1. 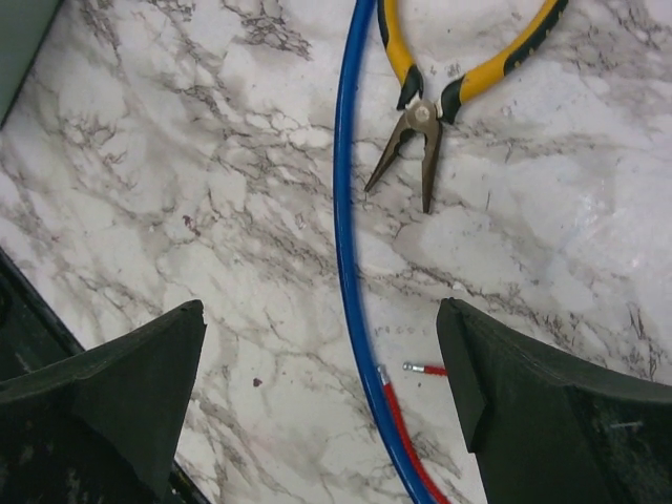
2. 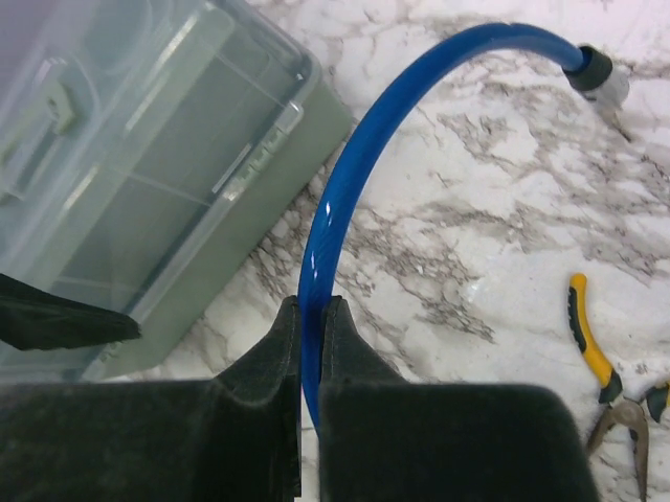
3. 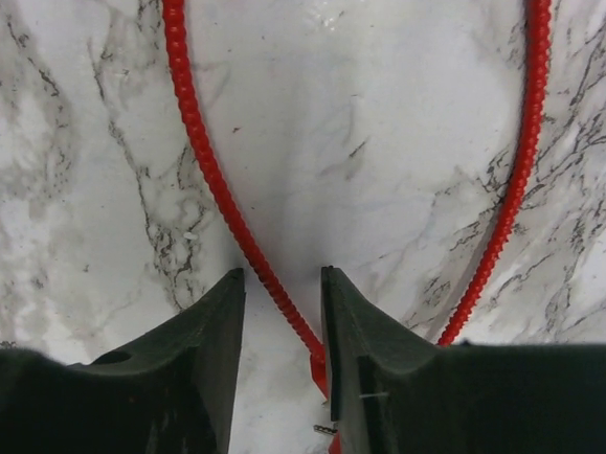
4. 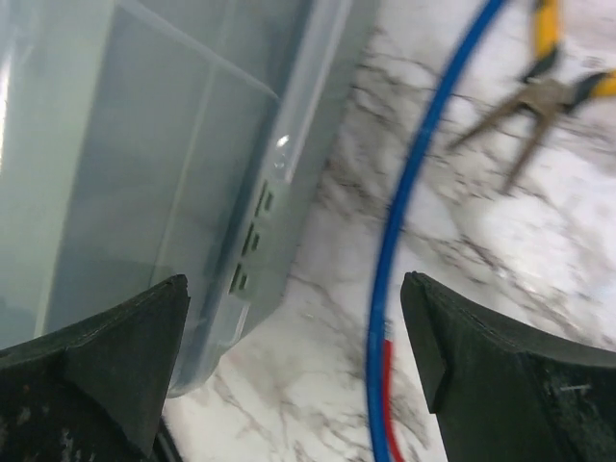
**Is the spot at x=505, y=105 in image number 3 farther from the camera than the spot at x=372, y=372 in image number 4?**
No.

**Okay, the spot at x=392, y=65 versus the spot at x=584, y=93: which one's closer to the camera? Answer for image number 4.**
spot at x=584, y=93

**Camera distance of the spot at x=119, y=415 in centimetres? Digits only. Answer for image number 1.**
9.1

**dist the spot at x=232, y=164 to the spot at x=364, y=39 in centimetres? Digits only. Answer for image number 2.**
22.9

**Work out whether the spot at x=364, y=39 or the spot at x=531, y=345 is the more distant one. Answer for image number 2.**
spot at x=364, y=39

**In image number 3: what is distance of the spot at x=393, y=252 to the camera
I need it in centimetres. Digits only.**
15.4

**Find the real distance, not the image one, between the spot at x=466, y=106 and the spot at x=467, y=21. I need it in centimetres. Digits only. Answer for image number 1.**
5.0

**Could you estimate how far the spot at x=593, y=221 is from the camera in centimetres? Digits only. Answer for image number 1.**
22.8

